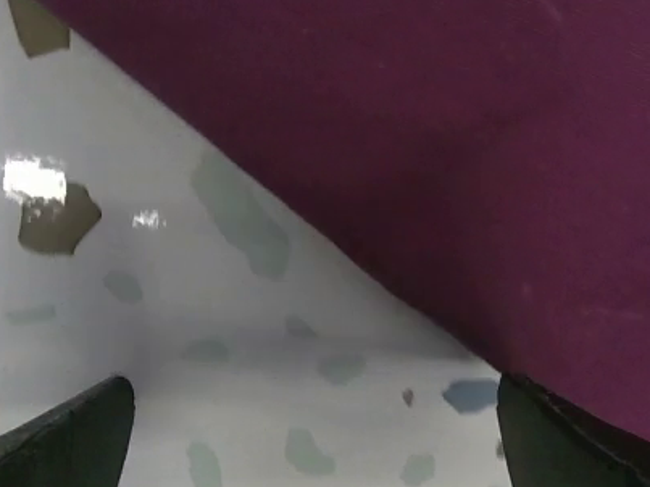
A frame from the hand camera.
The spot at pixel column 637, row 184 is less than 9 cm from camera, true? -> no
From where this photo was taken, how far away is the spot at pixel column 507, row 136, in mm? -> 135 mm
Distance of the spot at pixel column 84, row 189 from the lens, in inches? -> 5.2 in
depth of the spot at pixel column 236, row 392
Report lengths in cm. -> 15.5 cm
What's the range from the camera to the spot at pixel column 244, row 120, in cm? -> 13.0 cm
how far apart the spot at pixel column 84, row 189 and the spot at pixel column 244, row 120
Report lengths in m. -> 0.036 m
